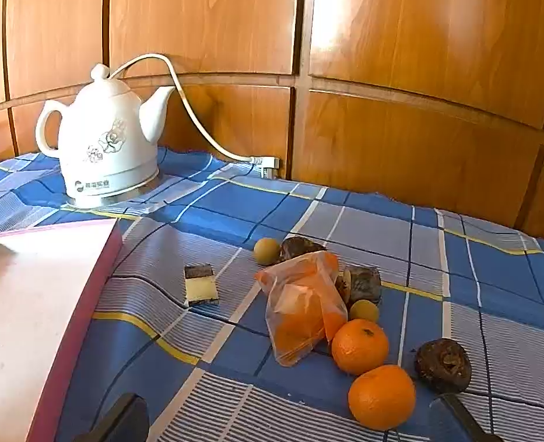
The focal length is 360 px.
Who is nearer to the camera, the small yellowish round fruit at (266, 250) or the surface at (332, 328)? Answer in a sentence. Measured from the camera, the closer of the small yellowish round fruit at (266, 250) and the surface at (332, 328) is the surface at (332, 328).
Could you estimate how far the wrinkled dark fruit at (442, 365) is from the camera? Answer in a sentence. In this image, the depth of the wrinkled dark fruit at (442, 365) is roughly 213 millimetres.
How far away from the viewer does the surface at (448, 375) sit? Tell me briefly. The surface at (448, 375) is at a depth of 207 millimetres.
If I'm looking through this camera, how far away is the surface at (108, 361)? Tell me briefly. The depth of the surface at (108, 361) is 208 millimetres.
